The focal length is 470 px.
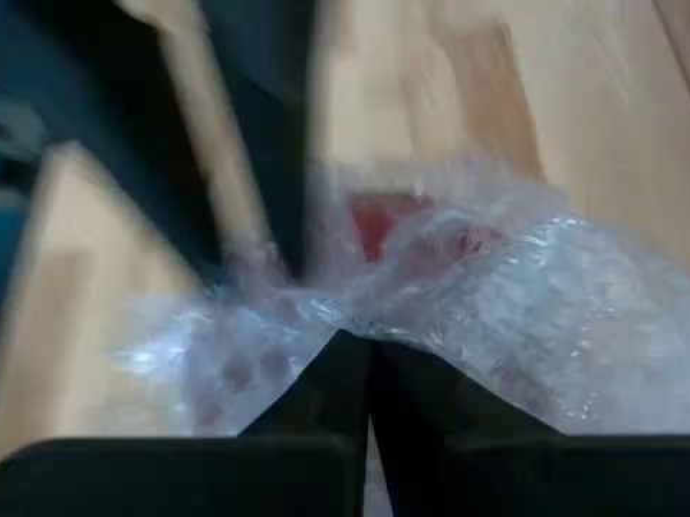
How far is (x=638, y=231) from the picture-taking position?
197 millimetres

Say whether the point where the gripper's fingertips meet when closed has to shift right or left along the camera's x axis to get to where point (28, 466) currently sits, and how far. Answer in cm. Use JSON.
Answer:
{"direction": "left", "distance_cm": 3.0}

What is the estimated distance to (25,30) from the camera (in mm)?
75

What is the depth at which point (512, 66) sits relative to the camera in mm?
247

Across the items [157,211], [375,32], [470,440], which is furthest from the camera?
[375,32]

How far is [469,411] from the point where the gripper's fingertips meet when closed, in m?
0.05

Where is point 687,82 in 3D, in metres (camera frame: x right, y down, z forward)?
(0.157, -0.081, 0.218)

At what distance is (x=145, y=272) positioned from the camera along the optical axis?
0.26 metres

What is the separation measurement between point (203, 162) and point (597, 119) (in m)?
0.20

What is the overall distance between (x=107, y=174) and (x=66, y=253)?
23.1 centimetres

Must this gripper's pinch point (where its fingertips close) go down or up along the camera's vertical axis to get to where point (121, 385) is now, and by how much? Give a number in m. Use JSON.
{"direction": "down", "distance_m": 0.045}

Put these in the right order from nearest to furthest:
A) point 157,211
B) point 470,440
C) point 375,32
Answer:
point 470,440, point 157,211, point 375,32

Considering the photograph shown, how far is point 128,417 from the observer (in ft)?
0.72

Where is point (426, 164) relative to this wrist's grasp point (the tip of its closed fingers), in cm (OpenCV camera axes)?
(3.4, -6.6, 12.7)

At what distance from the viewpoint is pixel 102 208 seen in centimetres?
28.4

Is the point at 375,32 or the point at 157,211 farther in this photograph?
the point at 375,32

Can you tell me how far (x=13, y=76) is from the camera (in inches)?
3.15

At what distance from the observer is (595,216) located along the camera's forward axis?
0.20m

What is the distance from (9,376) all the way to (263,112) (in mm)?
261

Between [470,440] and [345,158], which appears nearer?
[470,440]

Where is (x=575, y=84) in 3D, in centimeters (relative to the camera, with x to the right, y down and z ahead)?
(11.3, -8.6, 23.3)

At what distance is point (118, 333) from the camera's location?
24.3 cm

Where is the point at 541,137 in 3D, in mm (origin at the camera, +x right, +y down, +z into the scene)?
(94, -58, 227)

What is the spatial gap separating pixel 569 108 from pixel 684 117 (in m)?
0.05

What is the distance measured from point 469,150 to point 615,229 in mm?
75

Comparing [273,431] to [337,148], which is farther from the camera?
[337,148]

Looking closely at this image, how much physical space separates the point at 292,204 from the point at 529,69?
207mm
